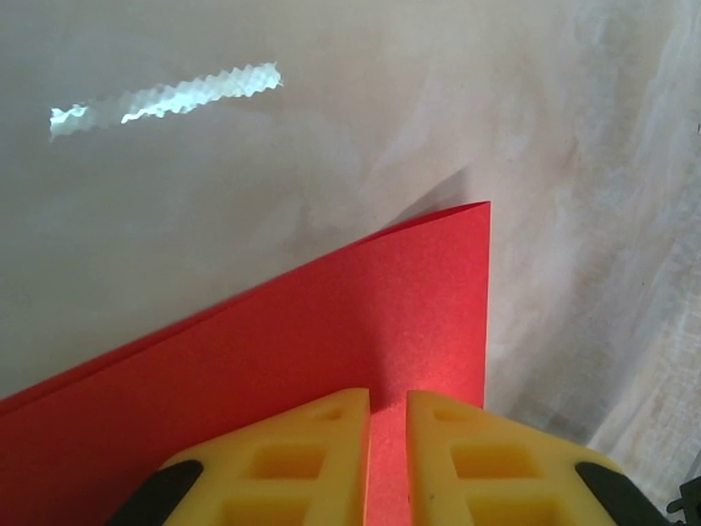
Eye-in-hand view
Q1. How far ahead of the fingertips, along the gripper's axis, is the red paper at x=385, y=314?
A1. ~0.3 inches

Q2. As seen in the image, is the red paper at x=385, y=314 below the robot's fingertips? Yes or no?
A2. No

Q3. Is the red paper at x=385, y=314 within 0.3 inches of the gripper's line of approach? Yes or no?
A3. No

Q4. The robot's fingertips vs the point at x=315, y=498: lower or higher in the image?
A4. Higher

